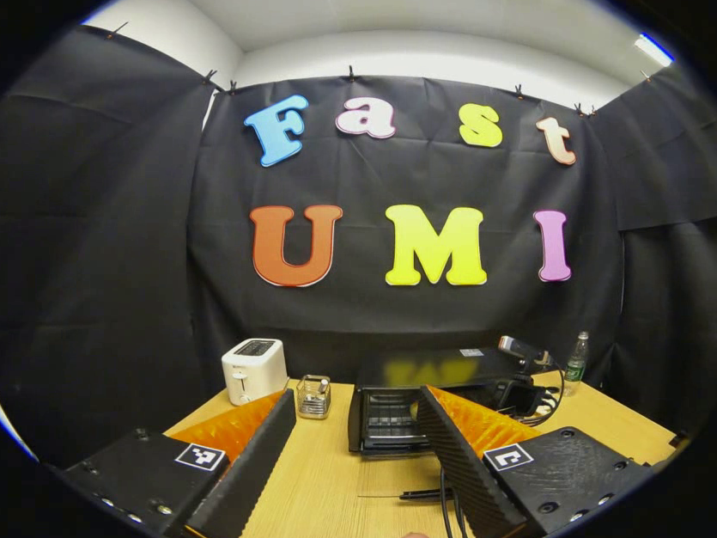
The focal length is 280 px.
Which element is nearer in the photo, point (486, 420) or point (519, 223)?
point (486, 420)

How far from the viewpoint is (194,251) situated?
81.7 centimetres

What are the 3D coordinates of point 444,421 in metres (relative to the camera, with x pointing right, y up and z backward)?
(0.039, -0.078, -0.102)

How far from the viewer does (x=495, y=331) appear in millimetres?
782

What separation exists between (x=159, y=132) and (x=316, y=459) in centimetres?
111.9

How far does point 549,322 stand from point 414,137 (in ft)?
2.90

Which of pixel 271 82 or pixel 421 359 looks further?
pixel 271 82

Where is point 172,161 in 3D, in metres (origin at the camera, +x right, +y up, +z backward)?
(-0.628, 0.414, -0.699)

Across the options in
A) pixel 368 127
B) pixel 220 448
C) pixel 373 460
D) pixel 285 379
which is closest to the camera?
pixel 220 448

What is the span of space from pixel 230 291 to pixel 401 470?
754 millimetres

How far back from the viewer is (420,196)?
0.84 meters

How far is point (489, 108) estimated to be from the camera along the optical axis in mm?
850

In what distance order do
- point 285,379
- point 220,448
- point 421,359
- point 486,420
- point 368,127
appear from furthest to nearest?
point 368,127 → point 285,379 → point 421,359 → point 486,420 → point 220,448

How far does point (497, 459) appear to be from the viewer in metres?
0.06

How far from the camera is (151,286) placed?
657mm

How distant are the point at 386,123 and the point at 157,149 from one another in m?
0.81

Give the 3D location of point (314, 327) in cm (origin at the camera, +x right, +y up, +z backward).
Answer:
(-13.4, -20.0, -81.1)

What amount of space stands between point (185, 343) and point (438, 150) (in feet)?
3.77

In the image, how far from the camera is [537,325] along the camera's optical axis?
77.7 centimetres

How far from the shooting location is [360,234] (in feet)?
2.73

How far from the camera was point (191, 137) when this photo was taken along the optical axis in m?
0.76

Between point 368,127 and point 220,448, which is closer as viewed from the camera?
point 220,448

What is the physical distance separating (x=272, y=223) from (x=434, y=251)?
1.710ft
